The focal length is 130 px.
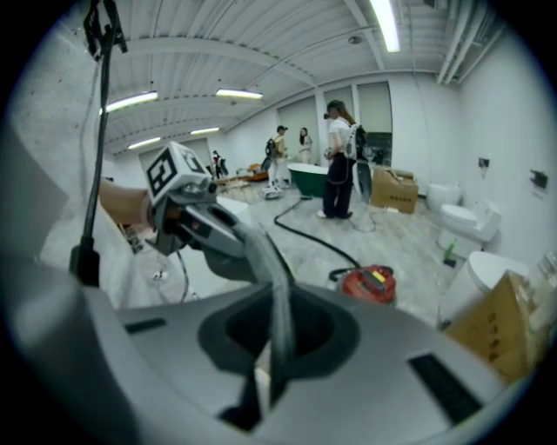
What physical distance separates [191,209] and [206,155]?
7.868 m

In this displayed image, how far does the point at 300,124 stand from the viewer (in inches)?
140.96

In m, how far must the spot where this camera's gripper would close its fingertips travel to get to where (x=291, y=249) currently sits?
1.353

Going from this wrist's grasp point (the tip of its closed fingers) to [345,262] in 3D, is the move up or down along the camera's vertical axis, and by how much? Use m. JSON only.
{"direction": "down", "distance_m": 0.370}

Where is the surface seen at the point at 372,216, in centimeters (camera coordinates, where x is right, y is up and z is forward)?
(139.0, 2.7, 178.5)

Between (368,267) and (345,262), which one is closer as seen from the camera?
(368,267)

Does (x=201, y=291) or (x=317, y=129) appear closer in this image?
(x=201, y=291)

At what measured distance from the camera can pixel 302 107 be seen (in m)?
3.262

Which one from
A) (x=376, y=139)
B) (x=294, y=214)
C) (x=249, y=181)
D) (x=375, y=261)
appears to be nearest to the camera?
(x=375, y=261)

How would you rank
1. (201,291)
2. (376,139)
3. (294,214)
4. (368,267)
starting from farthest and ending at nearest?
(376,139)
(294,214)
(201,291)
(368,267)

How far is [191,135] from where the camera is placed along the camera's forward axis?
5110 mm

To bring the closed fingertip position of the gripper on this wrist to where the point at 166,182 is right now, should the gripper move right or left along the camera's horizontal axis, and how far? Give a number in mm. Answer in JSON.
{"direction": "left", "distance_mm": 137}

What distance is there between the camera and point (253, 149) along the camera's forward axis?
16.992 ft

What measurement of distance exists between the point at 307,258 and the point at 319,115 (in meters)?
3.821

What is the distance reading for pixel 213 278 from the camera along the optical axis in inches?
39.88

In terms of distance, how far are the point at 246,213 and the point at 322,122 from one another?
357.9 cm

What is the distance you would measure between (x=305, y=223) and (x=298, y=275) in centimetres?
89.4

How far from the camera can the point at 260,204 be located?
2787 mm

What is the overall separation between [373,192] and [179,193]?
256.9cm

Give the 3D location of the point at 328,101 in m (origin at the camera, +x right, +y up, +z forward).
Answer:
(1.249, 3.231, 2.750)

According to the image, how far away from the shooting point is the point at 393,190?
1746 millimetres

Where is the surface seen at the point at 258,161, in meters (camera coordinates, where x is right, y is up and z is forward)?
(-1.033, 2.468, 5.279)

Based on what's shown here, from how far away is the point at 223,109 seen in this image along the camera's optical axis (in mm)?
3711

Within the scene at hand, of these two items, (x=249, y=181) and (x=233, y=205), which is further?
(x=249, y=181)

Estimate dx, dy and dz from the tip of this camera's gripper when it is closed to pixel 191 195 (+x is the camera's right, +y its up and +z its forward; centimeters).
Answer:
(-12.0, 8.6, 5.3)

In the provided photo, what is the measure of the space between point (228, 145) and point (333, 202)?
22.774 ft

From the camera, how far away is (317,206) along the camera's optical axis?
7.693 ft
